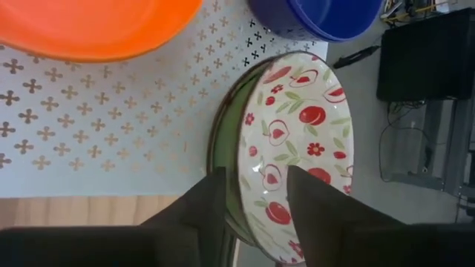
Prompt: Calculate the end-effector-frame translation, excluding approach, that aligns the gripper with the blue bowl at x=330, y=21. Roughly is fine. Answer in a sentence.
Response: Pointing the fingers straight at the blue bowl at x=330, y=21 calls for a shift of 0.08 meters to the right and 0.08 meters up.

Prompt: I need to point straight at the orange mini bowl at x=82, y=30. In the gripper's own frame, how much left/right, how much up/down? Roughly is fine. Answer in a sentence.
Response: Aligning the claw with the orange mini bowl at x=82, y=30 in the gripper's frame takes 0.09 meters to the left and 0.06 meters up.

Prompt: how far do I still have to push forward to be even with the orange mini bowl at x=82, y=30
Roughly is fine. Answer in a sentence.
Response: In the gripper's forward direction, the gap from the tips to the orange mini bowl at x=82, y=30 measures 0.05 meters.

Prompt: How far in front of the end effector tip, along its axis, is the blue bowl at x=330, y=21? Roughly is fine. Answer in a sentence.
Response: The fingertips would come level with the blue bowl at x=330, y=21 after a forward move of 0.15 meters.

